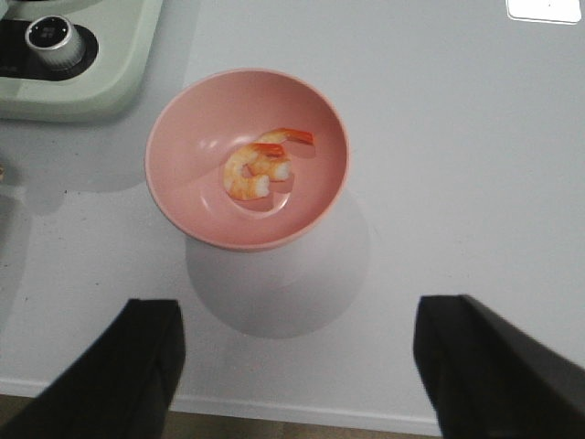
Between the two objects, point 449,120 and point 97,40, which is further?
point 449,120

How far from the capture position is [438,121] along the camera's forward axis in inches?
14.61

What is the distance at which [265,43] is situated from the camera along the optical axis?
15.89 inches

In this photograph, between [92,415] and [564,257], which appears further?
[564,257]

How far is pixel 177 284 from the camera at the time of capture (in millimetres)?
322

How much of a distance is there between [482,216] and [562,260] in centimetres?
6.2

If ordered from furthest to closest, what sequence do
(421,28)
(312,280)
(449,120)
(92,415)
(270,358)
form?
1. (421,28)
2. (449,120)
3. (312,280)
4. (270,358)
5. (92,415)

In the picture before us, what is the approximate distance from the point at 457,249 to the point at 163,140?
0.732 feet

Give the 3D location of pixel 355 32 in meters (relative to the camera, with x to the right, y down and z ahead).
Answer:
(0.059, -0.159, 0.407)

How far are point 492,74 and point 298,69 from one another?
0.166 meters

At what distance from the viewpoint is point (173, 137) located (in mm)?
315

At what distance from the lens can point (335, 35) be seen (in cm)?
40.7

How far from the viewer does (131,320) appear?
9.9cm

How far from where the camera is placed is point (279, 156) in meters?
0.339

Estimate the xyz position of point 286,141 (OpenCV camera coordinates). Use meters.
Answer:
(-0.002, -0.052, 0.344)

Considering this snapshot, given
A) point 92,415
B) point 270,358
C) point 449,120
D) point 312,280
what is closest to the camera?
point 92,415

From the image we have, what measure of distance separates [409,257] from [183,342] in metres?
0.243

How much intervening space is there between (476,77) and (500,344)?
35.2 centimetres

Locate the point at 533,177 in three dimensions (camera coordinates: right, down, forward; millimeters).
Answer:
(189, -24, 351)

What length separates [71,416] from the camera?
74 mm

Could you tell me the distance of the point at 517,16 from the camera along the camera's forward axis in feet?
1.358

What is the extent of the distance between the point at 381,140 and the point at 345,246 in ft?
0.313
